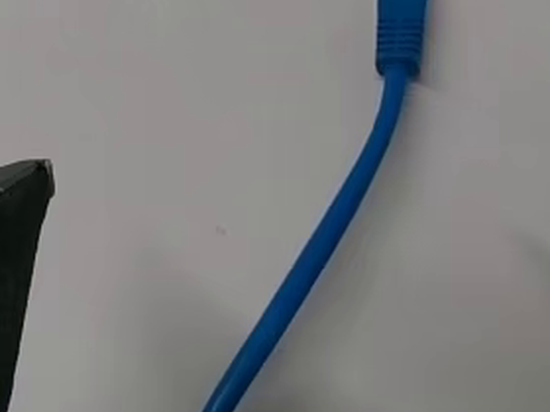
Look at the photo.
Operator: Depth of the spot at (x=321, y=55) from the viewer? A rough figure will do.
Robot: about 16 cm
Operator: What's the depth to the spot at (x=22, y=297)? A rough figure will do.
Robot: about 9 cm
Operator: Would the spot at (x=395, y=146) be more than 8 cm from the camera in this shot? Reply YES or NO.
Robot: YES
